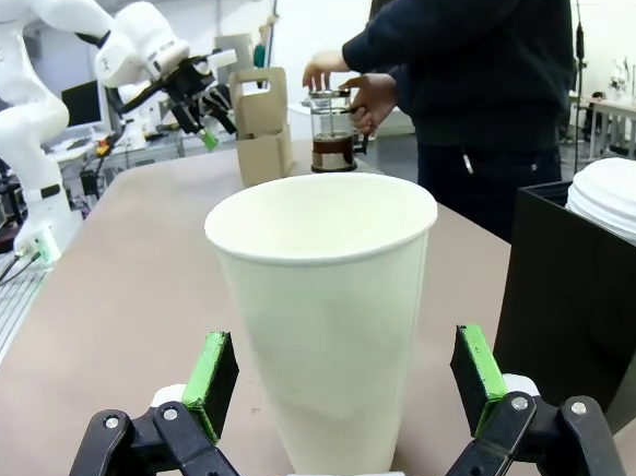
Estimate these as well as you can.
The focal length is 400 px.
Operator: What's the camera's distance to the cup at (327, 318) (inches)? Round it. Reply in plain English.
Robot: From the viewpoint of this photo, the cup at (327, 318) is 5 inches away.
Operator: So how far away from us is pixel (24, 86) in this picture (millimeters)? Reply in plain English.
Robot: Pixel (24, 86) sits 716 millimeters from the camera.
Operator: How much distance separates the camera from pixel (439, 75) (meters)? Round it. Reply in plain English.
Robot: The depth of pixel (439, 75) is 0.58 meters.
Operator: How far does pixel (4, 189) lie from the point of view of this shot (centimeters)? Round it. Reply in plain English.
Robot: Pixel (4, 189) lies at roughly 198 centimeters from the camera.
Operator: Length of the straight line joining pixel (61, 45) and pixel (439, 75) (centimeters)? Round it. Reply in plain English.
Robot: The direct distance between pixel (61, 45) and pixel (439, 75) works out to 680 centimeters.
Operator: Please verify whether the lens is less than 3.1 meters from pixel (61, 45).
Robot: no
